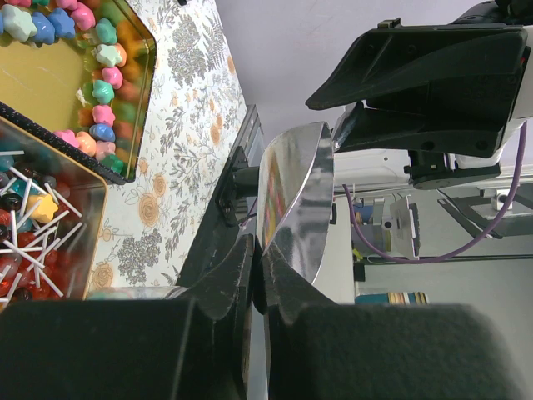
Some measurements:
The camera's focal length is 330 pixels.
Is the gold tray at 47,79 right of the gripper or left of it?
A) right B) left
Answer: B)
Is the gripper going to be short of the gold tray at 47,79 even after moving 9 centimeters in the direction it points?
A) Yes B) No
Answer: A)
